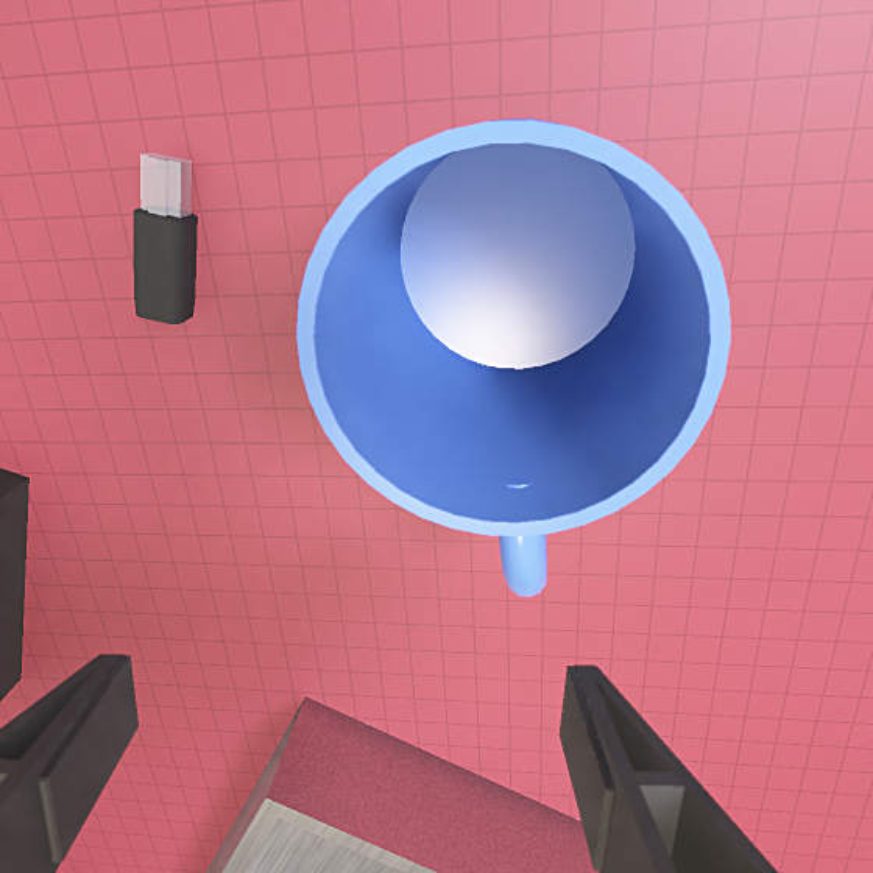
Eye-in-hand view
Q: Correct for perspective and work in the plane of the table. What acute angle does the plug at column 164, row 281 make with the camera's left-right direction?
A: 79 degrees
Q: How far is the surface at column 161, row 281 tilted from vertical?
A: 89 degrees
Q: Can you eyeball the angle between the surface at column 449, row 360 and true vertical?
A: 0 degrees
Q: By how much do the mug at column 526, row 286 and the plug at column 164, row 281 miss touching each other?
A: 58 mm
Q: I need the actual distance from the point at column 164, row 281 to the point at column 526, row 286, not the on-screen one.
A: 105 mm
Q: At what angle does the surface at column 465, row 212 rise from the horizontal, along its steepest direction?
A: 0 degrees
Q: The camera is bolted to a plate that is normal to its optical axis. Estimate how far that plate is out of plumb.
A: 64 degrees
